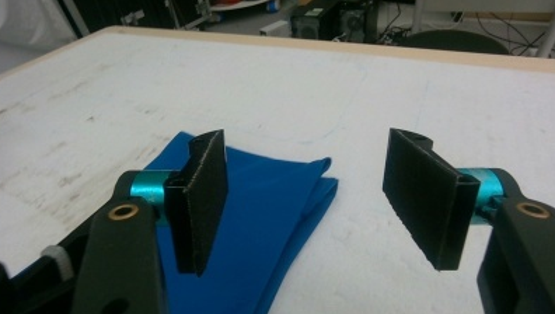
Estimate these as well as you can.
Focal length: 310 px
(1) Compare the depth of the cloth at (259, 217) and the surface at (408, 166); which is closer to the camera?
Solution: the surface at (408, 166)
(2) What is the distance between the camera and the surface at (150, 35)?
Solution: Maybe 607 millimeters.
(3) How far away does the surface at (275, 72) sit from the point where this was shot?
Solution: Approximately 411 millimeters.
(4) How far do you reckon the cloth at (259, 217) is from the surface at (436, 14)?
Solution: approx 2469 millimeters
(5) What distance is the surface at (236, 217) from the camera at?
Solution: Estimated at 226 millimeters.
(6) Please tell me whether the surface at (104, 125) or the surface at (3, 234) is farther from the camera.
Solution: The surface at (104, 125) lies farther out.
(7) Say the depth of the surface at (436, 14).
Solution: Somewhere near 2141 millimeters.
